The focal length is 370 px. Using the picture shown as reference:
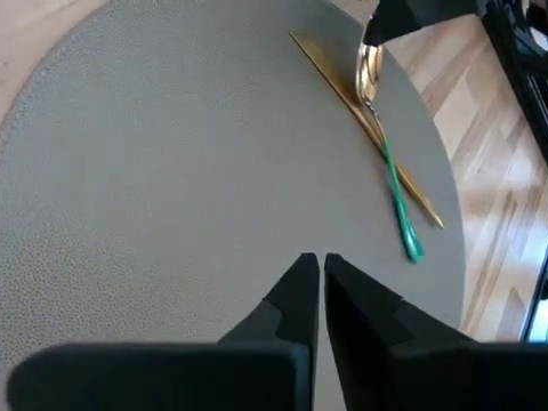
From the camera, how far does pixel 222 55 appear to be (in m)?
0.240

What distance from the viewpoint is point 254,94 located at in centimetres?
25.0

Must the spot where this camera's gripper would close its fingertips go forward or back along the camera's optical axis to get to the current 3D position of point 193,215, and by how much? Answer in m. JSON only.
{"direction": "forward", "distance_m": 0.108}

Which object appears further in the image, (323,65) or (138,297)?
(323,65)

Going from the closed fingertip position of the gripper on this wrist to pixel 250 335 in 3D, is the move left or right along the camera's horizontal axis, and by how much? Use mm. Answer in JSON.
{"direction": "left", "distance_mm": 19}

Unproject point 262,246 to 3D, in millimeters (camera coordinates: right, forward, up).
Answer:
(-7, 240, -26)

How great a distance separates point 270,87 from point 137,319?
16.9 cm

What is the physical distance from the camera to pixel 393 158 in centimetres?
32.2

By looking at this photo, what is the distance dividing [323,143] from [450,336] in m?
0.231

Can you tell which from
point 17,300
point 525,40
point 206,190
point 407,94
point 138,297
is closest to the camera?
point 17,300

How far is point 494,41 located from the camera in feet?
1.527

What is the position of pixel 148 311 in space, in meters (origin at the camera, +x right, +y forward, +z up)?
(-0.066, 0.197, -0.056)

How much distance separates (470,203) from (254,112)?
27.6 centimetres

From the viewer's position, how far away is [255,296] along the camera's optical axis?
9.17 inches

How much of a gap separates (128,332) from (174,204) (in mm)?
71

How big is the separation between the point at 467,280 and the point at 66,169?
0.369 m

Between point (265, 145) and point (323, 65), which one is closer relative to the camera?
point (265, 145)

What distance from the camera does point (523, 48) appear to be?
0.457 meters

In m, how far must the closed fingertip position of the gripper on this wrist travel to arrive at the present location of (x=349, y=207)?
0.185

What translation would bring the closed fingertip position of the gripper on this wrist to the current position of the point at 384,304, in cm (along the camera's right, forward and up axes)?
(0.7, -3.7, 0.1)

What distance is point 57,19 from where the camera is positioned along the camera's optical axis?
19.0 cm

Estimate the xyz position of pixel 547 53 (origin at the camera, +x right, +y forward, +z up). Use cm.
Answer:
(34.5, 44.8, 19.3)

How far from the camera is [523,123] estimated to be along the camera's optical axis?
0.499 meters

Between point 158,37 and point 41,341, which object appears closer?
point 41,341

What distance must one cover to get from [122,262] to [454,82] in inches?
15.22

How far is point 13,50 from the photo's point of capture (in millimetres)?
178

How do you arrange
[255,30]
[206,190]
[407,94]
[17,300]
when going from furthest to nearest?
[407,94], [255,30], [206,190], [17,300]
